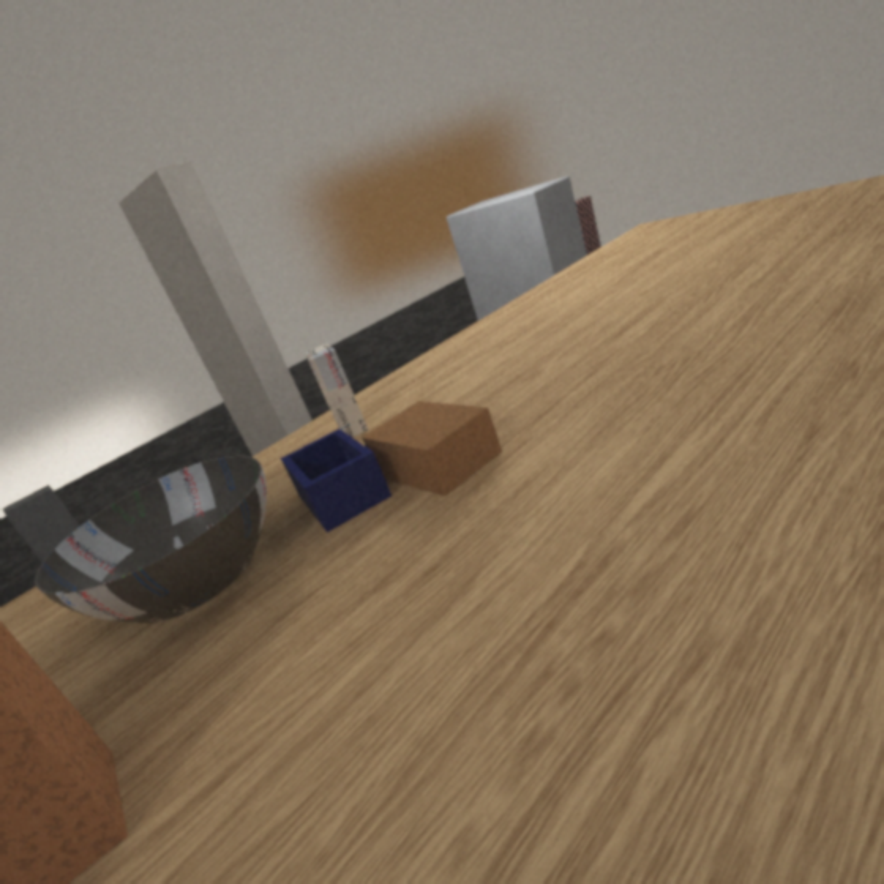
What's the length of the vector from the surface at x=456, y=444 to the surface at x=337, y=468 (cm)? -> 9.7
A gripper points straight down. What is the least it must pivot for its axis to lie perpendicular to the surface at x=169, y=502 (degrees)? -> 65
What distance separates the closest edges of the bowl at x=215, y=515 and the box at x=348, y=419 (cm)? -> 13.2
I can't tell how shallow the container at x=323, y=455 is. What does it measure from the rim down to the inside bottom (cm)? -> 3.6
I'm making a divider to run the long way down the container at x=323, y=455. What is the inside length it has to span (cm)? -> 7.6
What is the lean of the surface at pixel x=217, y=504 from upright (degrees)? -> 34
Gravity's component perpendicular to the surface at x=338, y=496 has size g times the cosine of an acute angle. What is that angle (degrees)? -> 90
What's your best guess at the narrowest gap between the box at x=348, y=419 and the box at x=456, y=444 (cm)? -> 11.0
